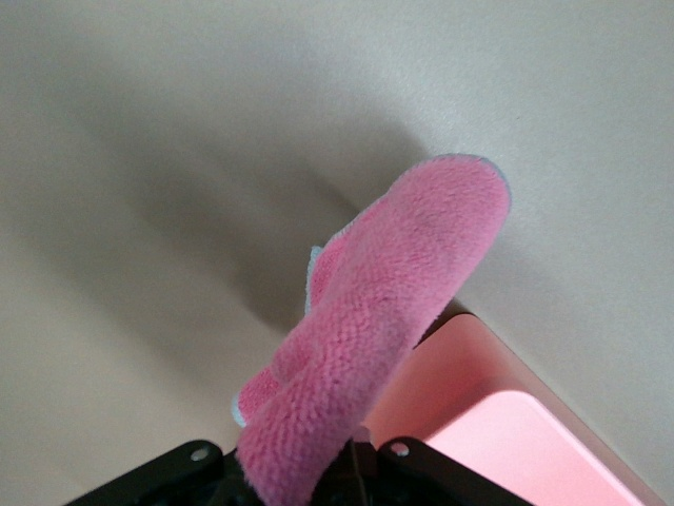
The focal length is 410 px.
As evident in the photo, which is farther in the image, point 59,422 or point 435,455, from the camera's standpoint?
point 59,422

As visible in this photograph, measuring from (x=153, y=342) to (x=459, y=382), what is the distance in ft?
0.711

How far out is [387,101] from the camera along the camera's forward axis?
0.227 meters

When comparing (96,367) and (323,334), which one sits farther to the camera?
(96,367)

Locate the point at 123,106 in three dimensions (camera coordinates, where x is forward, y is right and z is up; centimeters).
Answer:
(24.5, -13.1, 8.9)

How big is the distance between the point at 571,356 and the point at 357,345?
0.194 m

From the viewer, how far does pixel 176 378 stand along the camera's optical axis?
29.7 cm

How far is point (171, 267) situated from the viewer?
272mm

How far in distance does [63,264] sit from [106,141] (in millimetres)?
94

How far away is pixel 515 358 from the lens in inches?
8.68

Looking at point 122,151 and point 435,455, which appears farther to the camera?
point 122,151

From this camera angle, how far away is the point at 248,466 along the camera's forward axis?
10.7 centimetres

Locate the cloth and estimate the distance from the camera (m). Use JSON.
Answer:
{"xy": [368, 337], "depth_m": 0.130}

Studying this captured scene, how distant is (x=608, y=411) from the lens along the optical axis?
264 mm

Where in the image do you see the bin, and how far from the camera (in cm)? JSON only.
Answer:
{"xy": [506, 432], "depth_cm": 25.8}

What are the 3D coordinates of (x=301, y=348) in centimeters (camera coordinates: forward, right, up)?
(13.5, -1.2, -3.1)

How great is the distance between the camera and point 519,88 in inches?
8.53

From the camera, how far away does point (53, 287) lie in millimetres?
287

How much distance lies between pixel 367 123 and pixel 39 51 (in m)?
0.200
